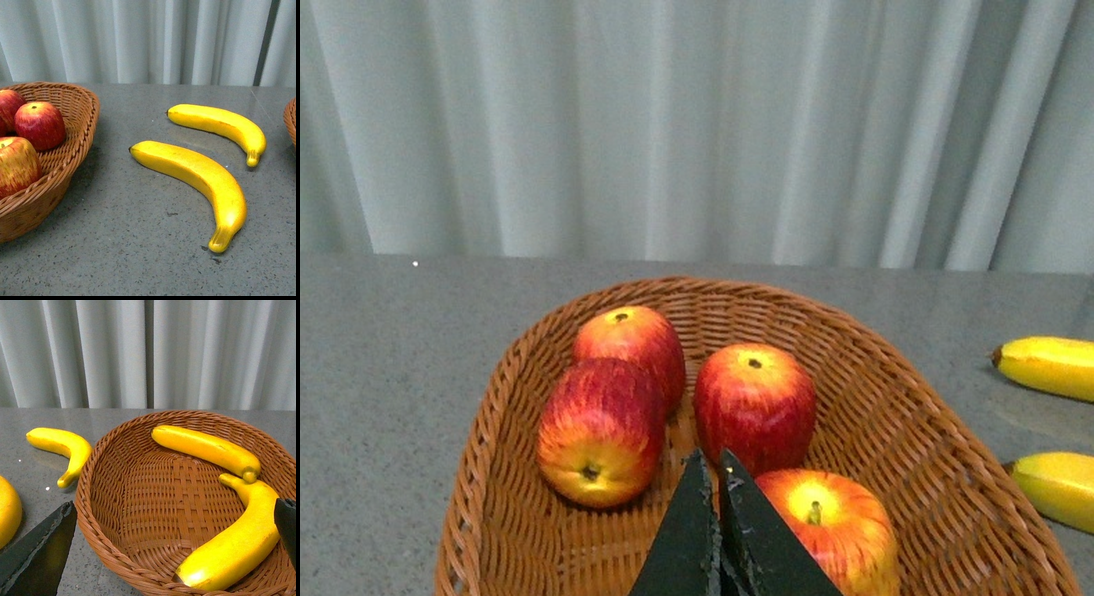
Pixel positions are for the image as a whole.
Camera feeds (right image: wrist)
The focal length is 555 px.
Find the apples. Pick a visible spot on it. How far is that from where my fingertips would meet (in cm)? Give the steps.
Where the fingertips would meet: pixel (698, 457), depth ≈ 10.2 cm
Apples: pixel (755, 404), depth ≈ 28.7 cm
Ahead = object depth - fingertip depth = 28.7 - 10.2 = 18.5 cm
Right of the fingertips ≈ 4.6 cm
Down from the fingertips ≈ 1.1 cm
Straight-line distance = sqrt(ahead^2 + right^2 + down^2) = sqrt(18.5^2 + 4.6^2 + 1.1^2) = 19.1 cm
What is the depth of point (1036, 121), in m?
0.566
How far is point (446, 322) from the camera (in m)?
0.493
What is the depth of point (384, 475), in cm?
32.9
